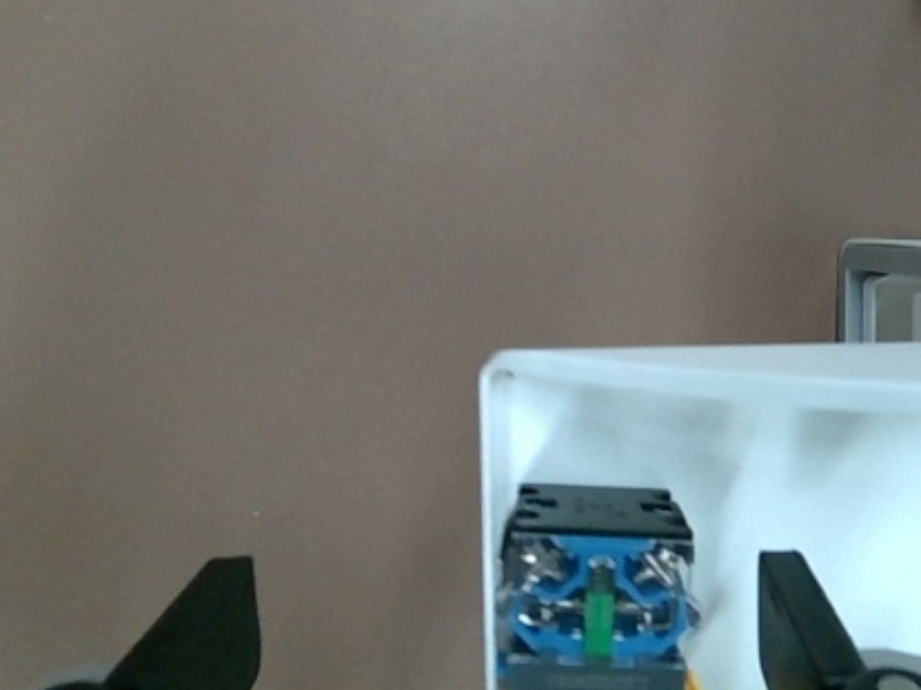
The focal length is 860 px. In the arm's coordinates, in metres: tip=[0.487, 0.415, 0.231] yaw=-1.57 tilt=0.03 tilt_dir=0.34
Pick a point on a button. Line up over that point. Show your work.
Button: at (600, 606)
Where the gripper would land: (508, 568)
Offset right in the image ≈ 0.018 m
Offset up in the image ≈ -0.001 m
Image right, in the arm's axes = (cos(yaw), sin(yaw)) = (cos(-1.57), sin(-1.57)) = (0.001, -1.000)
Image up, in the arm's axes = (-sin(yaw), cos(yaw)) = (1.000, 0.001)
Move = offset right × image right + offset up × image up = 0.018 × (0.001, -1.000) + (-0.001) × (1.000, 0.001) = (-0.001, -0.018) m
New position = tip + move = (0.487, 0.415) + (-0.001, -0.018) = (0.486, 0.397) m
Distance to move = √((-0.001)² + (-0.018)²) = 0.018 m
Lined up to begin with (within 0.02 m)? 0.018 < 0.02, so yes
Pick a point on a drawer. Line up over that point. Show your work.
Drawer: at (848, 387)
Where the gripper would land: (508, 568)
Offset right in the image ≈ 0.061 m
Offset up in the image ≈ 0.038 m
Image right, in the arm's axes = (cos(yaw), sin(yaw)) = (cos(-1.57), sin(-1.57)) = (0.001, -1.000)
Image up, in the arm's axes = (-sin(yaw), cos(yaw)) = (1.000, 0.001)
Move = offset right × image right + offset up × image up = 0.061 × (0.001, -1.000) + 0.038 × (1.000, 0.001) = (0.038, -0.061) m
New position = tip + move = (0.487, 0.415) + (0.038, -0.061) = (0.525, 0.354) m
Distance to move = √(0.038² + (-0.061)²) = 0.072 m
Lined up to begin with (within 0.02 m)? 0.072 ≥ 0.02, so no
